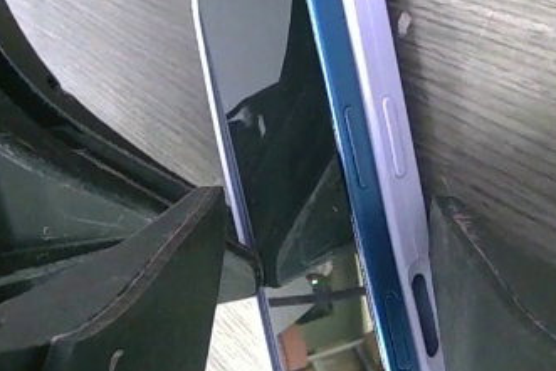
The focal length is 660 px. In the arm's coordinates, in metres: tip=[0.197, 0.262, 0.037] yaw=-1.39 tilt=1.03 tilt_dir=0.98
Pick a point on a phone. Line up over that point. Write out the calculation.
Phone: at (271, 22)
Where the gripper would land: (330, 207)
Gap right in the image: about -0.018 m
Gap up in the image: about 0.041 m
Image right, in the arm's axes = (cos(yaw), sin(yaw)) = (cos(-1.39), sin(-1.39)) = (0.180, -0.984)
Image up, in the arm's axes = (-sin(yaw), cos(yaw)) = (0.984, 0.180)
Move = gap right * image right + gap up * image up = -0.018 * (0.180, -0.984) + 0.041 * (0.984, 0.180) = (0.037, 0.025) m
Goal = tip + move = (0.197, 0.262) + (0.037, 0.025) = (0.234, 0.287) m
Length of the move = sqrt(0.037^2 + 0.025^2) = 0.045 m
Lined up before the move (within 0.02 m)? 0.045 >= 0.02, so no
